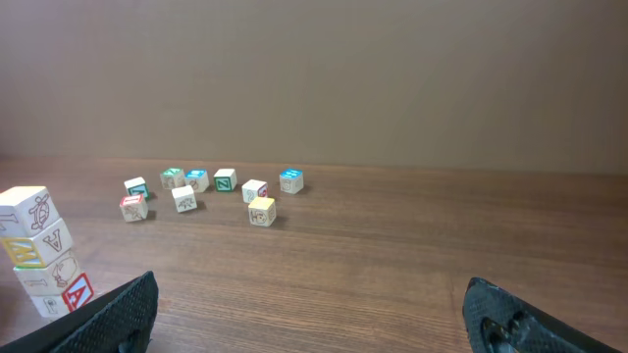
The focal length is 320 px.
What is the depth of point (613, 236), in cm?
39.8
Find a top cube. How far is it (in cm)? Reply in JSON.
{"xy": [29, 214], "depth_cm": 24.7}
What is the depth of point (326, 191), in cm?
54.1
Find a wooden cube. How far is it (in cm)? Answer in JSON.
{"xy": [262, 212], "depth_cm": 45.1}
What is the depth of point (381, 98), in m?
0.572
